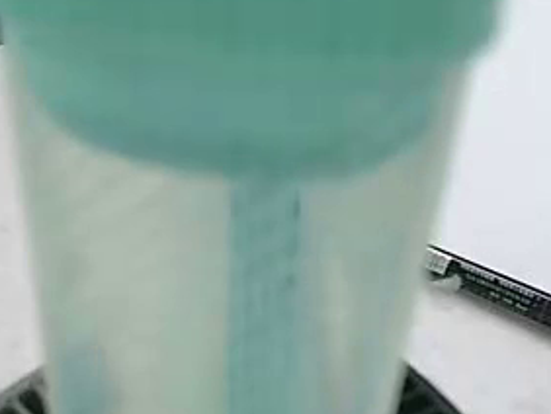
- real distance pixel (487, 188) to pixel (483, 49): 110 millimetres
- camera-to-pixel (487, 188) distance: 406 millimetres
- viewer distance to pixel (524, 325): 340 millimetres
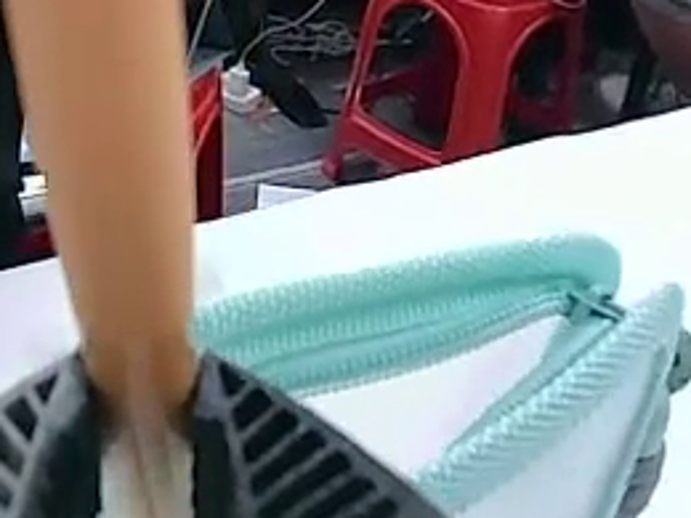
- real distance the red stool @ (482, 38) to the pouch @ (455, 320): 2046 millimetres
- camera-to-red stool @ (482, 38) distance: 2179 millimetres
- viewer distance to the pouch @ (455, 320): 187 millimetres
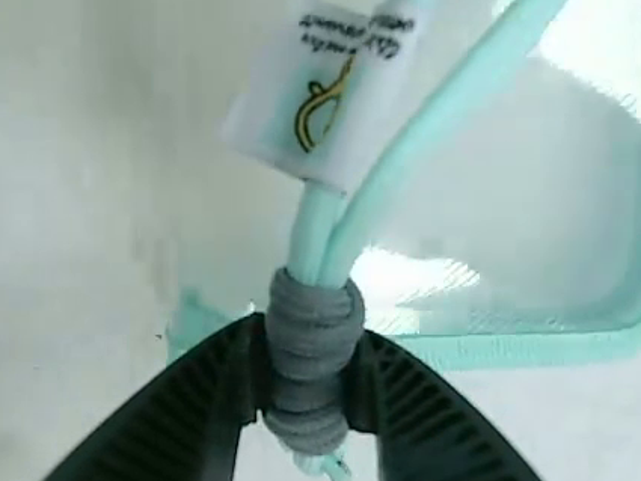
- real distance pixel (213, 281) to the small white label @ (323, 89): 81 millimetres
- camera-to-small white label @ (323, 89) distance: 114 millimetres
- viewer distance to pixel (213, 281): 181 millimetres
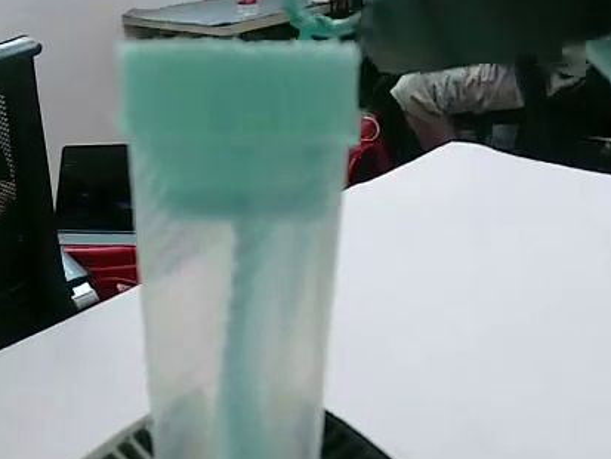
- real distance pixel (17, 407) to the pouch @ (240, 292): 385 millimetres
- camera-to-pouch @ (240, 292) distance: 85 millimetres
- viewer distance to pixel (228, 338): 87 millimetres
